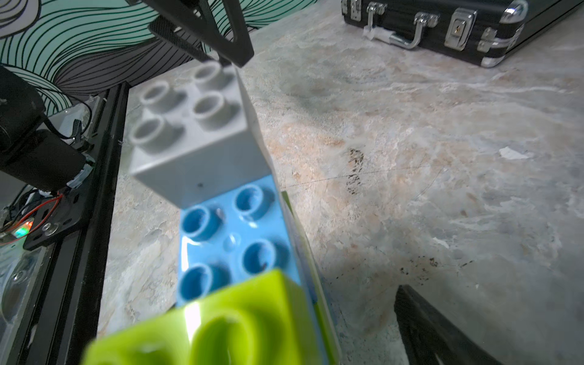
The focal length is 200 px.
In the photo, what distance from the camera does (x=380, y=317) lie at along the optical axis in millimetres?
143

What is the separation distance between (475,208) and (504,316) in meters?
0.07

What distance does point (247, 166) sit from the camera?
0.200ft

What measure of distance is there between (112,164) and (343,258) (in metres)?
0.37

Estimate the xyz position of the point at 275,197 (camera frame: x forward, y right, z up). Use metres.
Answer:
(0.062, -0.007, -0.005)

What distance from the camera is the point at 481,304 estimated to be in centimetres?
13.6

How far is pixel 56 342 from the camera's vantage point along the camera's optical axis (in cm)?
18.0

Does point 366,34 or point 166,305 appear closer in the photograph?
point 166,305

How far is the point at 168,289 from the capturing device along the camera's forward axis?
0.19m

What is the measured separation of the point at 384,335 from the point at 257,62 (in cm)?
44.4

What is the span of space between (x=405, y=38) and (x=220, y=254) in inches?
15.65

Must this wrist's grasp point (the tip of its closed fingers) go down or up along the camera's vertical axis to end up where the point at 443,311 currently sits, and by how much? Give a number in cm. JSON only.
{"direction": "down", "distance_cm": 3.2}

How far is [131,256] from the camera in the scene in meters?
0.22

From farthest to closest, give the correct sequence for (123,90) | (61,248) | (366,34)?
(123,90)
(366,34)
(61,248)

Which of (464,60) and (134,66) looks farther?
(134,66)

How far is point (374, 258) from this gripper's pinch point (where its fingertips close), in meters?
0.09

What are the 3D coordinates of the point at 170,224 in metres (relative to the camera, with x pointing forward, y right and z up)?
(0.229, -0.142, -0.046)

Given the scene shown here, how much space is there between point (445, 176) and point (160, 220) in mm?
303

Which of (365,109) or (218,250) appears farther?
(365,109)

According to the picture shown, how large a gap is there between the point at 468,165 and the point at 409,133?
0.06 m

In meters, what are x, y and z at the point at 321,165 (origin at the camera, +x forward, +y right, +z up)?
(0.230, 0.027, 0.016)

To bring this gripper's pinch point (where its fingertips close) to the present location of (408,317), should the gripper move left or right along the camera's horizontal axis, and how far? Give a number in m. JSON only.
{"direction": "right", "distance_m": 0.047}

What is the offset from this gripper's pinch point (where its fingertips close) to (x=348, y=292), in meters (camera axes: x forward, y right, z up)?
(0.060, 0.038, -0.029)

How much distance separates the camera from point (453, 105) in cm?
24.0

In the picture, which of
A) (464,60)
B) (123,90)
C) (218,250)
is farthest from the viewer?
(123,90)

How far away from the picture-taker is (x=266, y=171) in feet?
0.21

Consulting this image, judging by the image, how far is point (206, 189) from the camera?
0.06 meters
